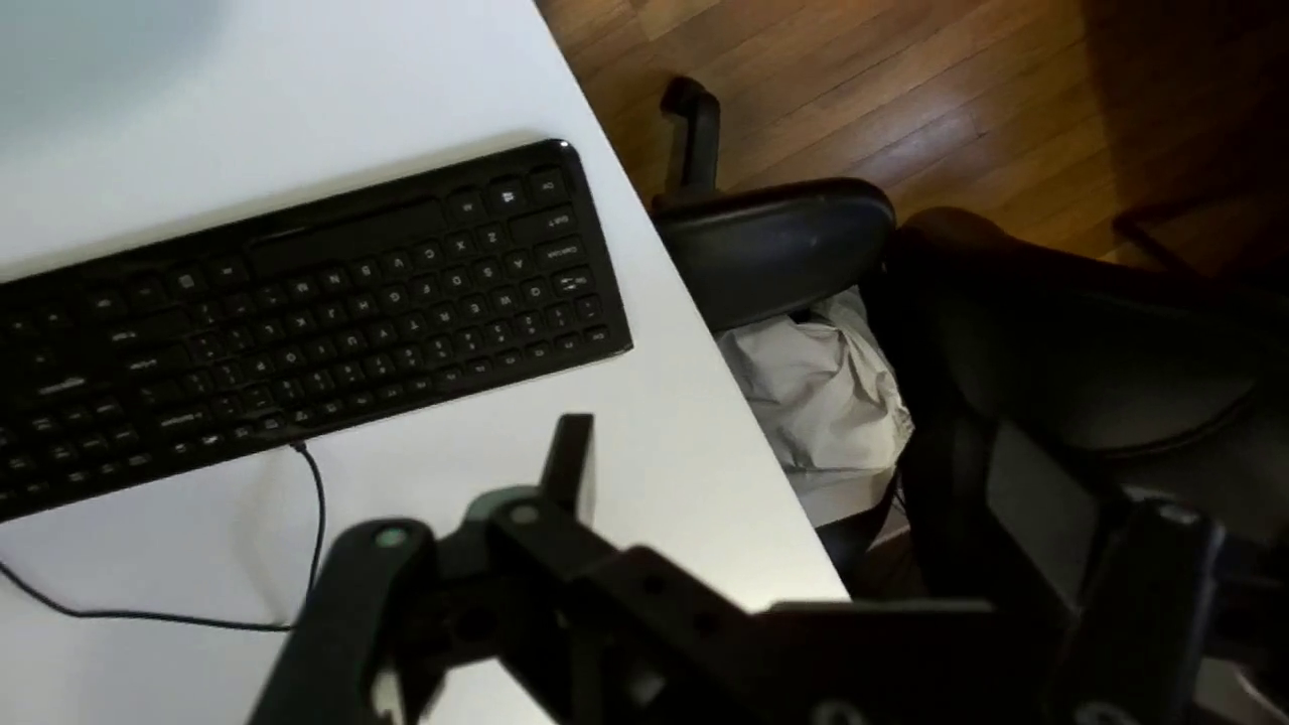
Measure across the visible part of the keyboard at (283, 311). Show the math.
Physical size ≈ 13.6 cm
Edge pixels: (258, 217), (317, 434)
Apparent size = sqrt((317 - 258)^2 + (434 - 217)^2) = 225 px
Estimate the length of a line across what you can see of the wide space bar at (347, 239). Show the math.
Physical size ≈ 11.1 cm
Edge pixels: (252, 264), (443, 216)
Apparent size = sqrt((443 - 252)^2 + (264 - 216)^2) = 197 px
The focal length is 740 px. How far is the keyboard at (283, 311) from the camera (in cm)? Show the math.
Depth = focal length * physical size / apparent size = 740 * 13.6 / 225 = 44.7 cm
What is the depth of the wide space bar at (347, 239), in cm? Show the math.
Depth = focal length * physical size / apparent size = 740 * 11.1 / 197 = 41.7 cm
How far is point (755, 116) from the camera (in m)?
1.144
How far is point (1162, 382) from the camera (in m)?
0.496
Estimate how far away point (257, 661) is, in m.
0.556
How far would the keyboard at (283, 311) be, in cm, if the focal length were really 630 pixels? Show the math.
Depth = focal length * physical size / apparent size = 630 * 13.6 / 225 = 38.1 cm
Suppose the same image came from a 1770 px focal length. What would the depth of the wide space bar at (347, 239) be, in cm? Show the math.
Depth = focal length * physical size / apparent size = 1770 * 11.1 / 197 = 99.7 cm
